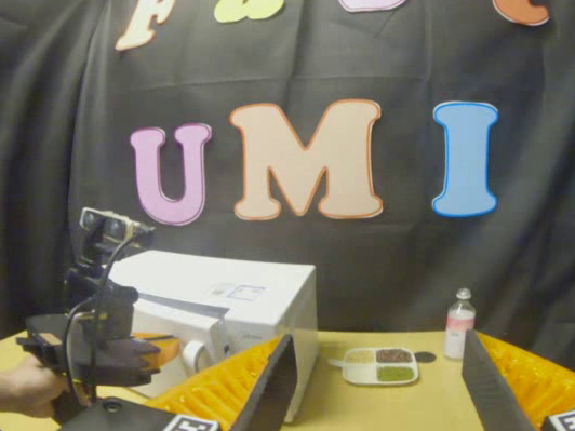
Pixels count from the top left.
the small bottle @ (456, 325) to the divided food tray @ (382, 365) straight line (centimetres): 18.3
the spot at pixel (361, 90) camera range (centimetres): 74.5
viewer distance to the small bottle @ (456, 325) (centimetres): 61.8
